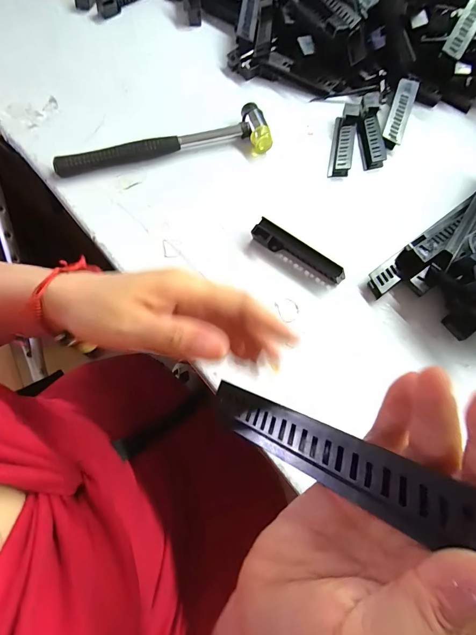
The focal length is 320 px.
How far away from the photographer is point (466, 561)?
9.3 cm

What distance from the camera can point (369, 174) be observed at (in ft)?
1.211

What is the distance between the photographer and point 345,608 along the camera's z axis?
10.5 cm

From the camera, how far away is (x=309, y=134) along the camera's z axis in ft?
1.274

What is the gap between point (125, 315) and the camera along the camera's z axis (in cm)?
18.4

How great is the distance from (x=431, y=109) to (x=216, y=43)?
0.320 m

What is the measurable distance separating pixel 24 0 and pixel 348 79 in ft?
1.625

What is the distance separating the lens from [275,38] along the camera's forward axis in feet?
1.350

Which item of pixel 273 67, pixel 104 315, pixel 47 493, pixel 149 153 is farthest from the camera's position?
pixel 273 67

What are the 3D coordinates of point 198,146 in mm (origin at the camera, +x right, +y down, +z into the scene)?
(-45, -194, 368)

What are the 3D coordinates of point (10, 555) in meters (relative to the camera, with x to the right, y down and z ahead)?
(-0.126, 0.132, 0.180)

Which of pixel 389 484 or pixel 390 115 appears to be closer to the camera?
pixel 389 484

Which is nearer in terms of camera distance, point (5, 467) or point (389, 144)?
point (5, 467)

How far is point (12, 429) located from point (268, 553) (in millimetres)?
181

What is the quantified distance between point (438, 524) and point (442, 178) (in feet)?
1.394

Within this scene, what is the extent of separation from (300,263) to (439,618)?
270mm

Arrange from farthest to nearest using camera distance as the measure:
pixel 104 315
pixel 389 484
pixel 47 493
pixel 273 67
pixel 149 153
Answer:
pixel 273 67 > pixel 149 153 > pixel 47 493 > pixel 104 315 > pixel 389 484

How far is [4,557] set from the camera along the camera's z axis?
177mm

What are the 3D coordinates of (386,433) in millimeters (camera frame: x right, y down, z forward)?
(61, 48, 134)

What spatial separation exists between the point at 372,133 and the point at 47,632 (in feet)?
1.630

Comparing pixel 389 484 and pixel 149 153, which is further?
pixel 149 153

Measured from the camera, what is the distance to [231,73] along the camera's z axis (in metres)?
0.423

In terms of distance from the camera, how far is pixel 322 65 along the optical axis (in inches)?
16.15
